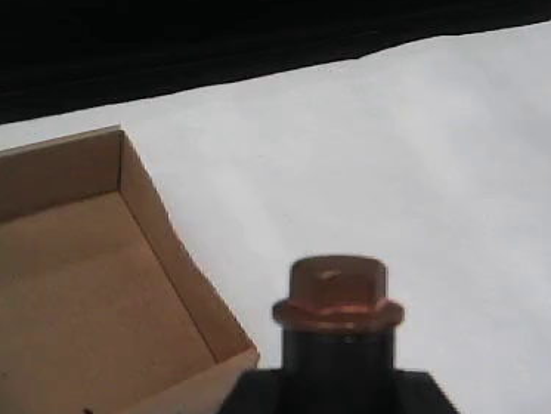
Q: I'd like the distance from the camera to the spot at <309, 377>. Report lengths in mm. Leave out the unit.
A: 105
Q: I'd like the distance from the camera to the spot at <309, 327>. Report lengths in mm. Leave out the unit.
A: 106
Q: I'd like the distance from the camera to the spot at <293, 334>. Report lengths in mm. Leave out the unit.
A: 107
